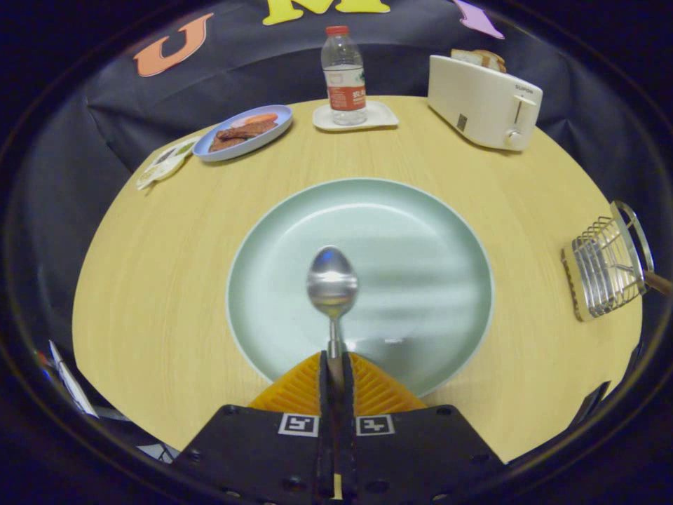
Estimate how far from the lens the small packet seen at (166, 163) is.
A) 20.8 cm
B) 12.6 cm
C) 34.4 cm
C
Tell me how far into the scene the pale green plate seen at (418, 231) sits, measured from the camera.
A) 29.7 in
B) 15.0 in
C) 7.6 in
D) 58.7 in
C
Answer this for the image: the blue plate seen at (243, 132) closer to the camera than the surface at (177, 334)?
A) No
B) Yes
A
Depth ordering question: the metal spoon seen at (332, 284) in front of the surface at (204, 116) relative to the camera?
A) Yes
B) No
A
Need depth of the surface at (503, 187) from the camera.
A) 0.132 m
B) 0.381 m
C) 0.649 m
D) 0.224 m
D
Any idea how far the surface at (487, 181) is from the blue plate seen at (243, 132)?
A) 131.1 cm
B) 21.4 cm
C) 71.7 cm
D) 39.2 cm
D
